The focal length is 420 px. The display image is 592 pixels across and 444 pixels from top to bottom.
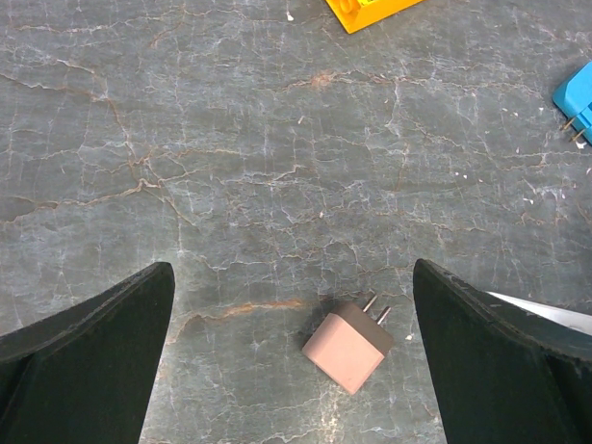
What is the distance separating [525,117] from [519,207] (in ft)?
0.26

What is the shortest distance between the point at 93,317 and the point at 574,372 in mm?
96

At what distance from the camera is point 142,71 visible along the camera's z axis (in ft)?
0.96

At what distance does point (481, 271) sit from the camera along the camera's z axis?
0.31 m

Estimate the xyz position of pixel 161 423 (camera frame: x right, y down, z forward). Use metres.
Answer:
(-0.083, 0.124, 0.255)

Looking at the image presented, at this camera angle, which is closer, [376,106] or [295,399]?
[295,399]

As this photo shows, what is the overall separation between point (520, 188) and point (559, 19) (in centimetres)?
17.2

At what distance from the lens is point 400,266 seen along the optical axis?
30.2 centimetres

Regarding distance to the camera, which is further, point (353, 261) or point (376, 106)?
point (376, 106)

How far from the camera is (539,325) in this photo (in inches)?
3.53

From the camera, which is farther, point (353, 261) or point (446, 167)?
point (446, 167)

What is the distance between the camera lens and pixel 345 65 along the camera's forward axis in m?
0.32

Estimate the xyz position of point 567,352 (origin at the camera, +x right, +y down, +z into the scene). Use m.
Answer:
(0.047, 0.022, 0.071)

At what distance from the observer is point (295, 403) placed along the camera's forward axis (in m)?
0.27

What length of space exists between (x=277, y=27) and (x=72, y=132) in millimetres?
167

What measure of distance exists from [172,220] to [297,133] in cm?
10.9

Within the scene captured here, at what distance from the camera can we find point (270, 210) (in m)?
0.29

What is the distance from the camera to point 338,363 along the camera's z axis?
0.26m

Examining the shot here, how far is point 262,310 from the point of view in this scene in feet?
0.91

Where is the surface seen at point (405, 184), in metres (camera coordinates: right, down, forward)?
(0.083, -0.028, 0.314)

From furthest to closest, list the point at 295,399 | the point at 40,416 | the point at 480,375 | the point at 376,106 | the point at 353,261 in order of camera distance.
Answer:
the point at 376,106 → the point at 353,261 → the point at 295,399 → the point at 480,375 → the point at 40,416

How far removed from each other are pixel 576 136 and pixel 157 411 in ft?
1.27

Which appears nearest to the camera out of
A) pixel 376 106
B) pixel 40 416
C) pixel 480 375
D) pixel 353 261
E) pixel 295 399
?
pixel 40 416
